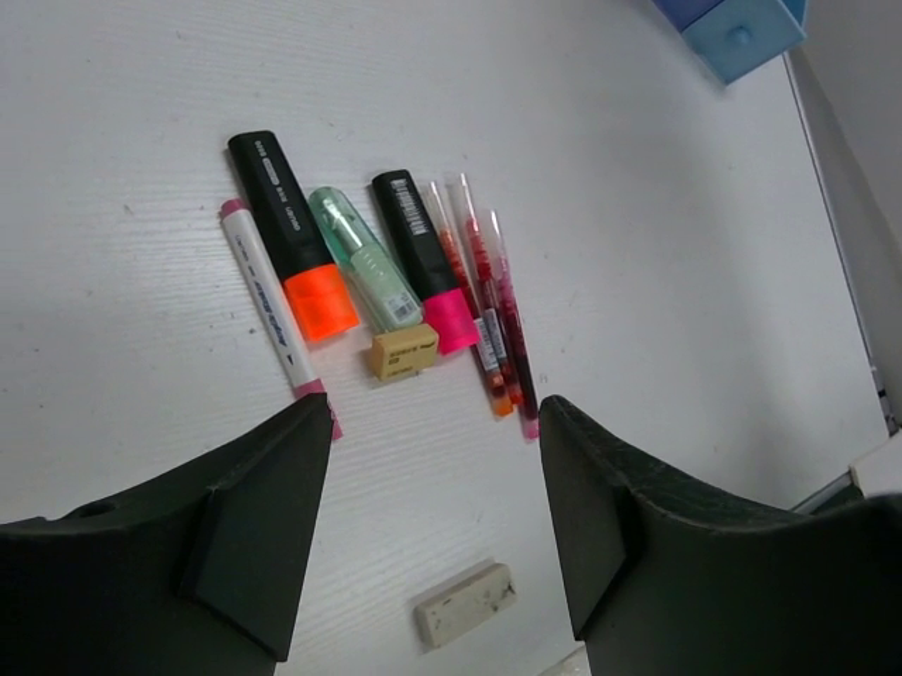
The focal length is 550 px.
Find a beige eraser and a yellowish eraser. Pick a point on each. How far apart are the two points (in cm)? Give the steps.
Beige eraser: at (484, 595), depth: about 28.7 cm
Yellowish eraser: at (402, 352), depth: about 27.5 cm
Offset across the image: about 13.3 cm
Depth offset = 28.7 - 27.5 = 1.2 cm
Straight-line distance = sqrt(offset across the image^2 + depth offset^2) = sqrt(13.3^2 + 1.2^2) = 13.4 cm
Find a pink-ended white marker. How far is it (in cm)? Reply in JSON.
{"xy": [240, 226], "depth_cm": 25.2}
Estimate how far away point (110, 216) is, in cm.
23.2
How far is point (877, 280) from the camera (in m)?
0.647
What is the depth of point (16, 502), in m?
0.200
